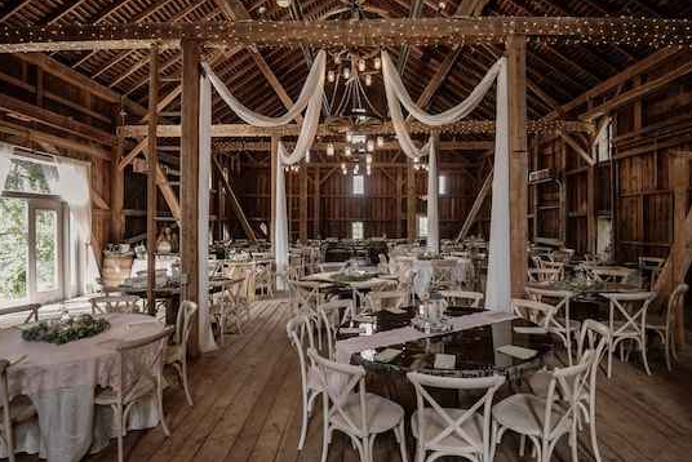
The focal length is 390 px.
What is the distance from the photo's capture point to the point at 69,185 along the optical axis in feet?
28.0

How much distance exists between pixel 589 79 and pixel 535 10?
8.36 ft

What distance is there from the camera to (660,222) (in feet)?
24.1

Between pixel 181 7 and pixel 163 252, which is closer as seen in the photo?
pixel 181 7

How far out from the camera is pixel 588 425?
121 inches

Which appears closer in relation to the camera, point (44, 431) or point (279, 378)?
point (44, 431)

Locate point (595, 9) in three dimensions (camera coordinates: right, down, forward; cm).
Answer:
(437, -386, 668)

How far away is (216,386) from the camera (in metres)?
3.98

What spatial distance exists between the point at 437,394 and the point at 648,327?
8.71ft

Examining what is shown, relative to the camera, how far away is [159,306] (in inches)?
296

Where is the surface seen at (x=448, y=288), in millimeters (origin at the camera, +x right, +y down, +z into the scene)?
(2057, 1141, 7792)

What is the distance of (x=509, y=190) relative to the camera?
4.53 m

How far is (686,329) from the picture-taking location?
555cm

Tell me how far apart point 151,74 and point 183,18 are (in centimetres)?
407

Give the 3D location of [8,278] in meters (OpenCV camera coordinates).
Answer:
(-6.15, 0.86, 7.43)

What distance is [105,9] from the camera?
6.79 m

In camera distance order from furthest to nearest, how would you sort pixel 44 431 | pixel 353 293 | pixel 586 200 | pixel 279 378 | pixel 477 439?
1. pixel 586 200
2. pixel 353 293
3. pixel 279 378
4. pixel 44 431
5. pixel 477 439

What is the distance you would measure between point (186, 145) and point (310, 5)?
7.21m

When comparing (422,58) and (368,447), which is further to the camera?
(422,58)

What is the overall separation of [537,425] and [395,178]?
1584 cm

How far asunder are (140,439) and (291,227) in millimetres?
15253

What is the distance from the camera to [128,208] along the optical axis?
10683 mm

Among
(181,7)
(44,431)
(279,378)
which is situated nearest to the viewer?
(44,431)
